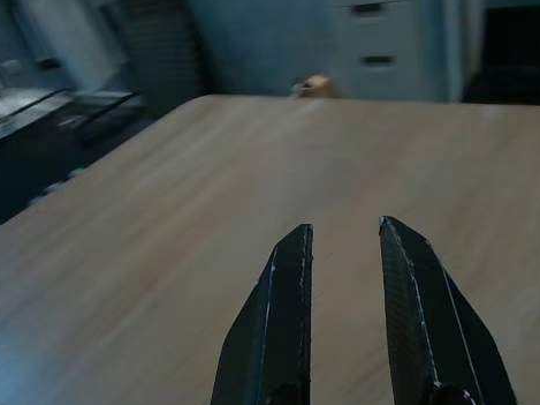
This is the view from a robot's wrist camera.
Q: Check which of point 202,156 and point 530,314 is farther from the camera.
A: point 202,156
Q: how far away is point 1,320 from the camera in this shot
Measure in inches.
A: 17.0
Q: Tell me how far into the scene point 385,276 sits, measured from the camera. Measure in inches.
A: 4.0
